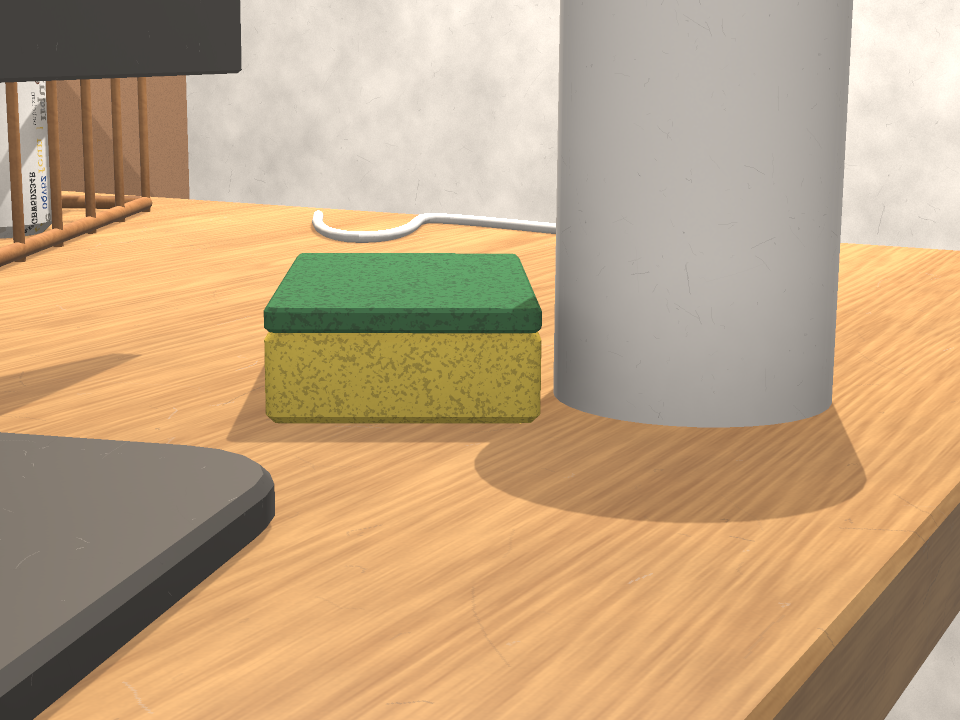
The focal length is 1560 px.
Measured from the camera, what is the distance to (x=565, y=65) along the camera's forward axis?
1.250 ft

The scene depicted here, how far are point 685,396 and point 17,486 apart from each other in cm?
16.0

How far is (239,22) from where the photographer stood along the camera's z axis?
1.543 ft

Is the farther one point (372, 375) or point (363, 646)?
point (372, 375)

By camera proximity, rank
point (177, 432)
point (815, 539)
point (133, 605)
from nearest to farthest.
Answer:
point (133, 605) → point (815, 539) → point (177, 432)

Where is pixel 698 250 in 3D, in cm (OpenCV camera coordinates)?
(5.1, -2.5, 36.3)

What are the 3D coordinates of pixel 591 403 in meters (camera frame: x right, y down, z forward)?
(0.027, 0.011, 0.383)

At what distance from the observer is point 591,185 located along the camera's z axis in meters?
0.374

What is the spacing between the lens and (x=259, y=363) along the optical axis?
44.2 centimetres

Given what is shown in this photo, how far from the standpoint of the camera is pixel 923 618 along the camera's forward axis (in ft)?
0.979

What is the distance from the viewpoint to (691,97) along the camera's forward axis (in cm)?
35.7

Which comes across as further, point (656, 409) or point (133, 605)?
point (656, 409)

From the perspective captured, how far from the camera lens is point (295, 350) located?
36.7cm

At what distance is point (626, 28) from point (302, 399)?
11.5cm

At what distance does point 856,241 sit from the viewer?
3.421 ft

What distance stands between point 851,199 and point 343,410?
2.412ft

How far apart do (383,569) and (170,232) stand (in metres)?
0.504
